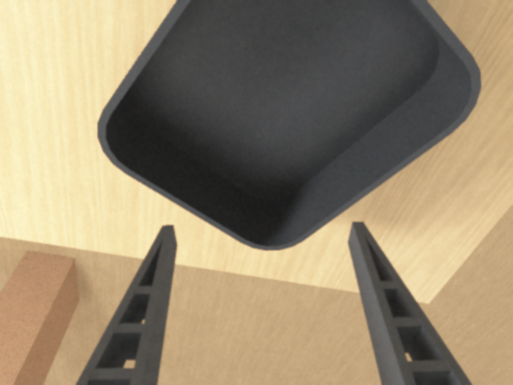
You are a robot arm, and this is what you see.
(1) Which is closer to the gripper's fingertips, the spot at pixel [126, 16] or the tray at pixel [286, 108]?
Solution: tray at pixel [286, 108]
(2) How far in front of the tool tip does the spot at pixel [475, 69] sit along the tool axis, ignoring sideways offset? (in centimetres)
Solution: 7.5
(3) What's the spacing between the jaw tips and the spot at pixel [6, 30]? (in centimetres)
Solution: 18.8
(4) Is the tool tip left of the spot at pixel [475, 69]?
Solution: Yes.
